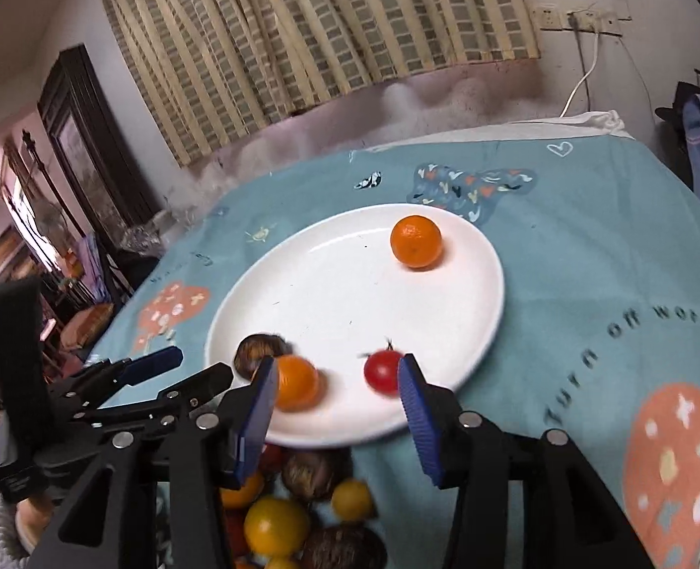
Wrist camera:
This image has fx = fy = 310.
farther from camera (the surface at column 213, row 375 vs the surface at column 554, row 157) ... the surface at column 554, row 157
the surface at column 304, row 312 or the surface at column 526, row 474 in front ... the surface at column 526, row 474
lens-to-surface at column 444, row 414 distance ... 8.0 cm
the surface at column 287, row 540 distance to camera ... 11.8 cm
